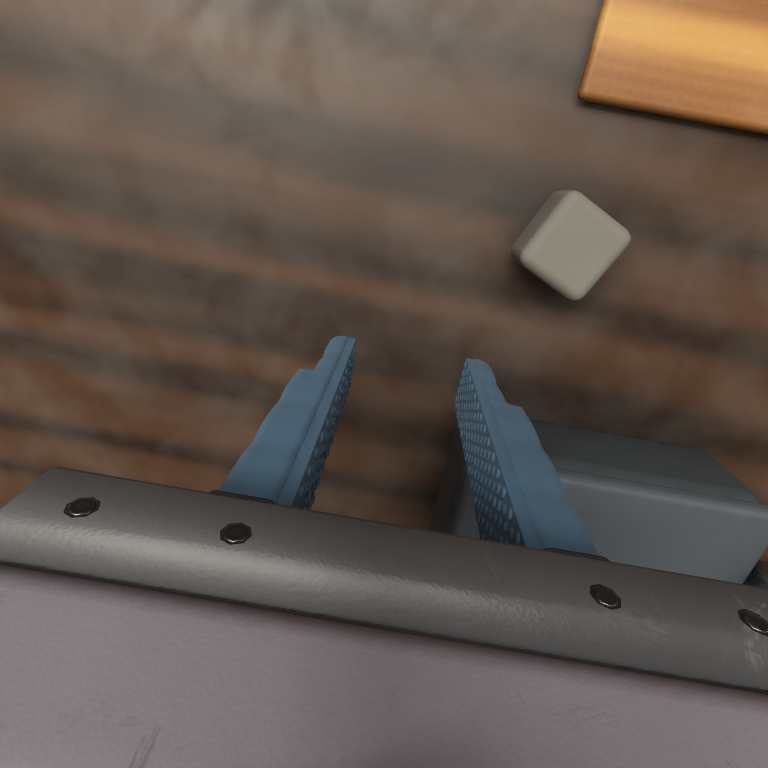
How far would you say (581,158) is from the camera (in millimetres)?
198

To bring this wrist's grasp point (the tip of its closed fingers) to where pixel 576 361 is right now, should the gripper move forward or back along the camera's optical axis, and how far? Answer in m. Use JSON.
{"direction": "forward", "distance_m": 0.026}

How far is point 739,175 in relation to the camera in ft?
0.646

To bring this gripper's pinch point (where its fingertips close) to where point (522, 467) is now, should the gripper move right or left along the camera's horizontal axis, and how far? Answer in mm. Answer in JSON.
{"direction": "right", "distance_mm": 27}

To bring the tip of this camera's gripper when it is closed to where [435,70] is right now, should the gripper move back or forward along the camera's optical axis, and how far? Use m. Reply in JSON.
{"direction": "back", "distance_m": 0.019}

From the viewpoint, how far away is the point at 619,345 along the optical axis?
230 mm

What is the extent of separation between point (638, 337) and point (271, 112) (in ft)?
0.667

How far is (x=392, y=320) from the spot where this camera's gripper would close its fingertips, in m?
0.037

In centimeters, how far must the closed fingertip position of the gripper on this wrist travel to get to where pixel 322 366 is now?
5.4

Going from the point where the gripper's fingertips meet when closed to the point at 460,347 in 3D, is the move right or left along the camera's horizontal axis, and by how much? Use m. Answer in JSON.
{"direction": "right", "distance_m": 0.029}

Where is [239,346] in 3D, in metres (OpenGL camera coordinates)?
(-0.077, 0.020, -0.242)

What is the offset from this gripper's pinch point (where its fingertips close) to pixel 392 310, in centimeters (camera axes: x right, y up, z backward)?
(-0.6, 3.2, -2.2)

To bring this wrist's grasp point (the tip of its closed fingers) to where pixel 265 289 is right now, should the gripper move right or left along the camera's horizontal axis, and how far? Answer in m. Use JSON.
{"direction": "left", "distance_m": 0.070}

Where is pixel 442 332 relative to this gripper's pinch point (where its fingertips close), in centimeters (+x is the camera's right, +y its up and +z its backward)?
(2.0, 2.1, -2.5)

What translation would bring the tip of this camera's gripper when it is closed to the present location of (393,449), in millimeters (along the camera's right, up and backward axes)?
(-5, -43, -54)

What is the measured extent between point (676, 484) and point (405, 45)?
0.224m

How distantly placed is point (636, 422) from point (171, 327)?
0.255m

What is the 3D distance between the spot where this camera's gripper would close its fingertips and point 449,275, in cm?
5.4

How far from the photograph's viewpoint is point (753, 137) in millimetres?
191

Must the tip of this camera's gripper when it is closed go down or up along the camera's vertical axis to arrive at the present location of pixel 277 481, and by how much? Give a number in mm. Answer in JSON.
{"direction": "down", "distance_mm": 27}
